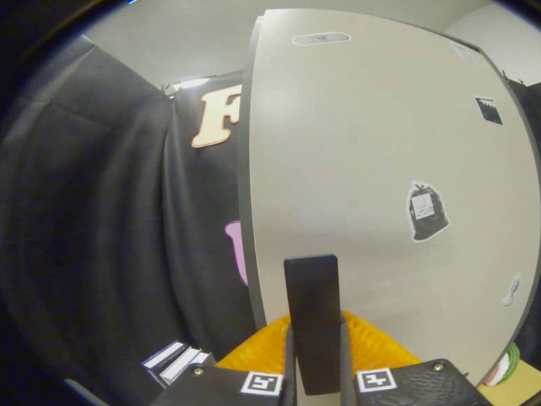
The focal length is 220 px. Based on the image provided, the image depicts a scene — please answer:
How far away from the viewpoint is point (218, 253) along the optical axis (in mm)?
682

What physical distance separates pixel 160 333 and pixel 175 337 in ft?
0.197

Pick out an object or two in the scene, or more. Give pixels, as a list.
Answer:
- dark handle (312, 323)
- pale door (382, 175)

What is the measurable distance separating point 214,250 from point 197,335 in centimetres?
37.3

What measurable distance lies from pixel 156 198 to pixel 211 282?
38.1 cm

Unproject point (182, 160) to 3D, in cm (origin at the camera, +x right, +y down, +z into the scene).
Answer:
(-33.2, -18.4, 77.7)

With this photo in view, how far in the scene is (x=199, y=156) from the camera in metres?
0.768

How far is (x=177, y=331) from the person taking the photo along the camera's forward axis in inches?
24.92

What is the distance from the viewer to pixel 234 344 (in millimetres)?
622

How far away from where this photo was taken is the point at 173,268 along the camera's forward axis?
2.285ft

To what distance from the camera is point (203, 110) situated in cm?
82.6

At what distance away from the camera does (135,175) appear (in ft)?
2.276

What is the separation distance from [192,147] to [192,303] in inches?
24.68

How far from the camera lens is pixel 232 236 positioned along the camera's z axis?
682 millimetres

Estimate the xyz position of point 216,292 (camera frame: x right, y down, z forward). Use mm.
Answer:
(-189, 321, 662)

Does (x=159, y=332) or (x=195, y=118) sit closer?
(x=159, y=332)
